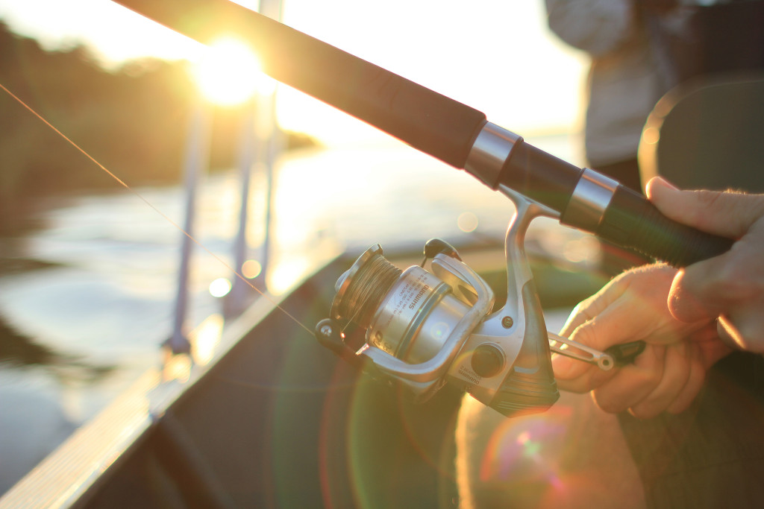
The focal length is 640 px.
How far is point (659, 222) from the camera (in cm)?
29.7
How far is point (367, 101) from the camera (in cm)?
30.8
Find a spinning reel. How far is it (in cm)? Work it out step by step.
Pixel: (455, 325)
Opposite edges: (331, 305), (639, 352)
Size in pixels = sqrt((639 - 331)**2 + (352 - 305)**2) = 312 px
True size ~ 14.5 cm
Depth = focal length * true size / size in pixels = 640 * 14.5 / 312 = 29.7 cm
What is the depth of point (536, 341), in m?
0.30
